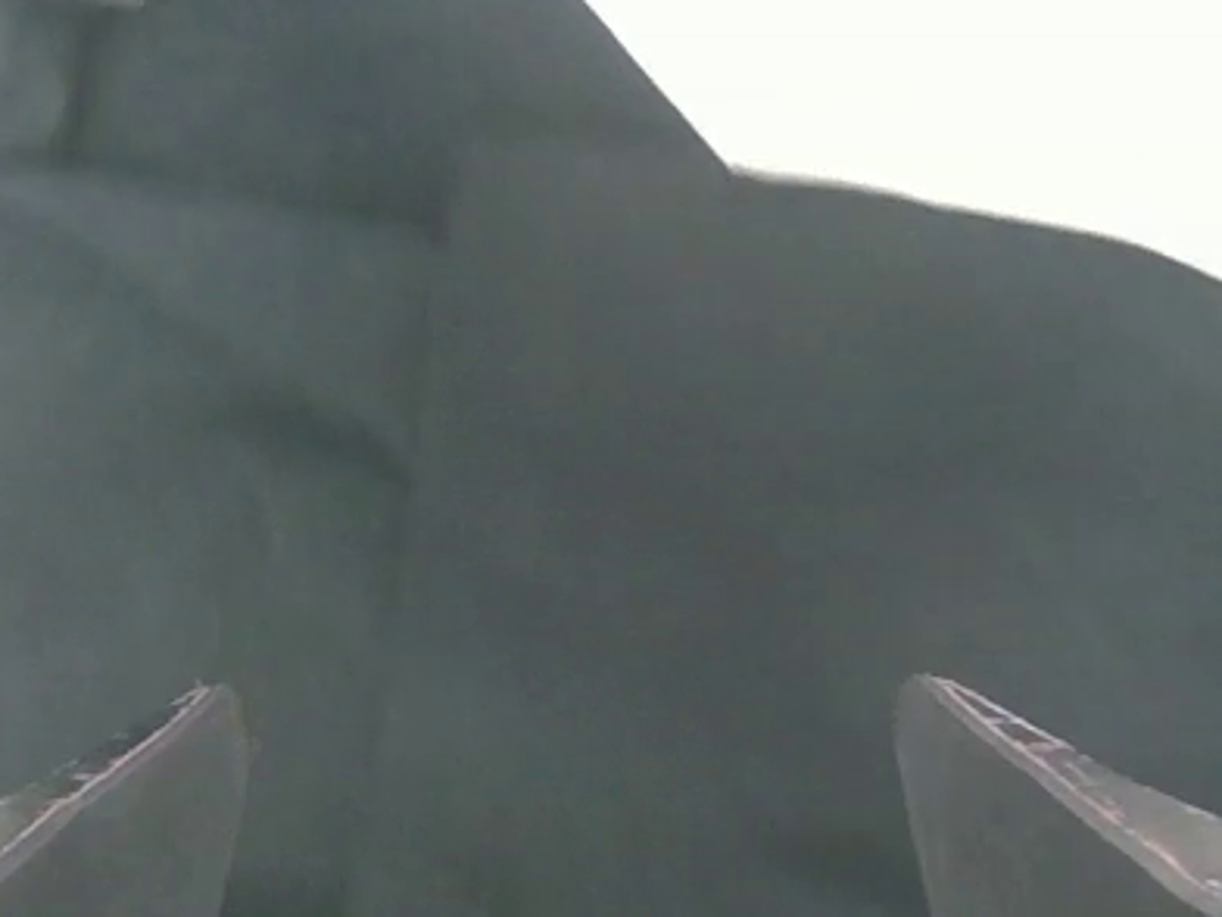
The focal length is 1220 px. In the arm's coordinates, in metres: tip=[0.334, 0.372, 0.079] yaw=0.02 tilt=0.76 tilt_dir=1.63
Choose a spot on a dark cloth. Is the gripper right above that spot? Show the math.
Dark cloth: pixel (640, 497)
Spot straight below the gripper: (591, 626)
Error right in the image ≈ 0.008 m
Error up in the image ≈ 0.023 m
Image right, in the arm's axes = (cos(yaw), sin(yaw)) = (cos(0.02), sin(0.02)) = (1.000, 0.020)
Image up, in the arm's axes = (-sin(yaw), cos(yaw)) = (-0.020, 1.000)
Move = error right * image right + error up * image up = 0.008 * (1.000, 0.020) + 0.023 * (-0.020, 1.000) = (0.008, 0.023) m
New position = tip + move = (0.334, 0.372) + (0.008, 0.023) = (0.342, 0.395) m
Distance to move = sqrt(0.008^2 + 0.023^2) = 0.024 m
Lined up (within 0.02 m)? 0.024 >= 0.02, so no
